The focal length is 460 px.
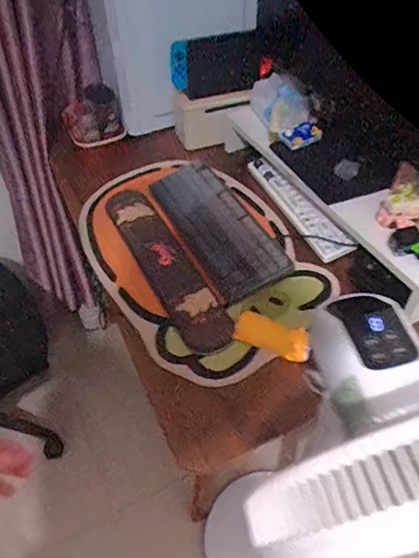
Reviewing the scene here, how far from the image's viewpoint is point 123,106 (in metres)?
1.078

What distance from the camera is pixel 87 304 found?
1567mm

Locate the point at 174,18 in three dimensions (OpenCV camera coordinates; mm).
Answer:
(-82, -604, 1079)

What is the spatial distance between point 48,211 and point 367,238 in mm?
800

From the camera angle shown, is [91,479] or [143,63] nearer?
[143,63]

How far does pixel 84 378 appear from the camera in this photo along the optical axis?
1.314 meters

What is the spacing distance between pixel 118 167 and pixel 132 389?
632 millimetres

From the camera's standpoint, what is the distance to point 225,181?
3.383 ft

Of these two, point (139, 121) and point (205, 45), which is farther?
point (139, 121)

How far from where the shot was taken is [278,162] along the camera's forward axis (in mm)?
936

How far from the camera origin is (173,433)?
72.9cm

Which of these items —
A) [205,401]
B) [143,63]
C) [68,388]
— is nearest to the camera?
[205,401]

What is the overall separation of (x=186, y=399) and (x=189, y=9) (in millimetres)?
903

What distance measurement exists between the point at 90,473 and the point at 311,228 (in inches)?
37.59

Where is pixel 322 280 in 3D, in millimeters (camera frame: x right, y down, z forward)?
(206, 3, 845)

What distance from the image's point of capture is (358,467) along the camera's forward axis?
1.029ft

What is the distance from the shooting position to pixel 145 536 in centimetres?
133.0

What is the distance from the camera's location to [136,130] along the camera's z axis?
1.139 m

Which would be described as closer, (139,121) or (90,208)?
(90,208)

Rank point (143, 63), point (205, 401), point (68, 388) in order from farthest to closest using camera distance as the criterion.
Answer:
point (68, 388)
point (143, 63)
point (205, 401)

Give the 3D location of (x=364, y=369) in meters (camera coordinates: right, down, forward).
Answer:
(0.148, 0.087, 0.441)

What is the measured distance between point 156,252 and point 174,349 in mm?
204

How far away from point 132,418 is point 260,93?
37.20 inches
